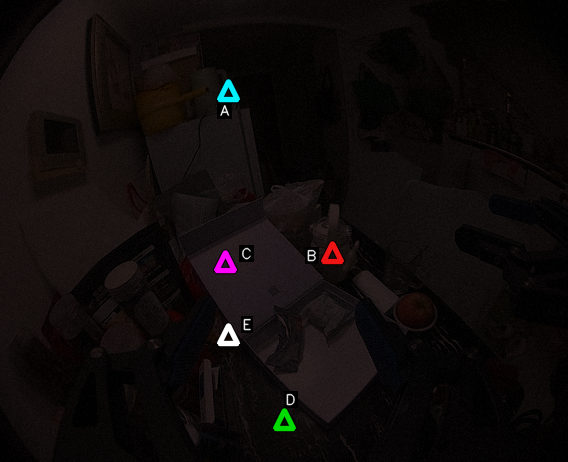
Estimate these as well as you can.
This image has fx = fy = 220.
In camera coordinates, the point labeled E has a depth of 0.40 meters.
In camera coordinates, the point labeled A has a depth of 0.88 meters.
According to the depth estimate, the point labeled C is 0.46 meters from the camera.
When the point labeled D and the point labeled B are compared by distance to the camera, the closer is the point labeled D.
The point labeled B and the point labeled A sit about 0.96 meters from each other.
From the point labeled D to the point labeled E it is 0.20 meters.
